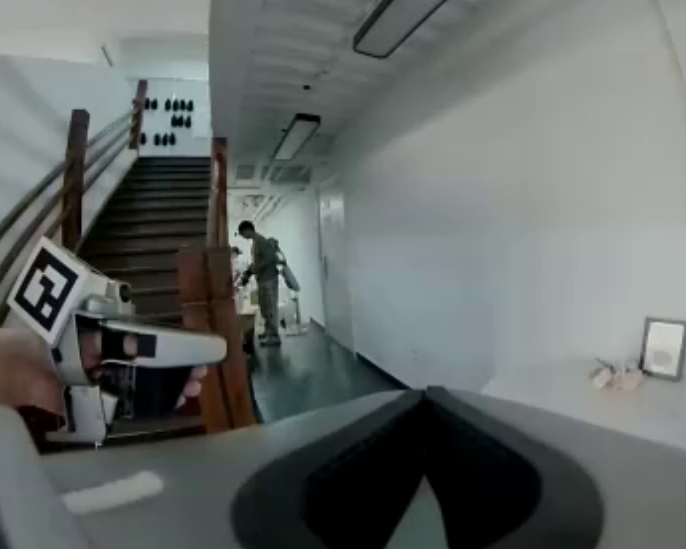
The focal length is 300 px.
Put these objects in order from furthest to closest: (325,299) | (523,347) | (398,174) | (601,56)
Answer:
1. (325,299)
2. (398,174)
3. (523,347)
4. (601,56)

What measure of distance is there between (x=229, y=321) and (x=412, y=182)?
5.213ft

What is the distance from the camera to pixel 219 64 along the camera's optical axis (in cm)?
162.8

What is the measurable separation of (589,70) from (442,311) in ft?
5.168

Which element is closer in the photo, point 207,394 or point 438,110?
point 207,394

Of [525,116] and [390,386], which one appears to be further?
[390,386]

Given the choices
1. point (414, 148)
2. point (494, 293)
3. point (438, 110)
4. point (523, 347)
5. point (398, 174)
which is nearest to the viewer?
point (523, 347)

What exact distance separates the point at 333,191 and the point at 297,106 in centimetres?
119.6

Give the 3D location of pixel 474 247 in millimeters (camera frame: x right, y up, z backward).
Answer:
(720, 142, -1543)

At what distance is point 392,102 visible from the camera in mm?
2200

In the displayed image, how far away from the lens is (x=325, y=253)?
411.0 cm

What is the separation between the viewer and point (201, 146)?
5.654 m

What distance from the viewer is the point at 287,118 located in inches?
114.58

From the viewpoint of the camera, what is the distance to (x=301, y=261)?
509.1 centimetres

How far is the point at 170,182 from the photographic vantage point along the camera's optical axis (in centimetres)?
357.9

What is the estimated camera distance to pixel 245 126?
10.021 ft

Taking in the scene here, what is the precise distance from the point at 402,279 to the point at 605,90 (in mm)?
1818

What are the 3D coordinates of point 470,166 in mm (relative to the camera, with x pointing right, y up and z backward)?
(691, 607, -1489)

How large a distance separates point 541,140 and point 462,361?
1346 mm

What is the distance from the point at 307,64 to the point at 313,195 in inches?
98.25

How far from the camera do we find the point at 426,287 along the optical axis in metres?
2.009

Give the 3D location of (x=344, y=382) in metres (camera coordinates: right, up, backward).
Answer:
(-0.006, -1.032, -2.859)

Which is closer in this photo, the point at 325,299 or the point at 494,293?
the point at 494,293
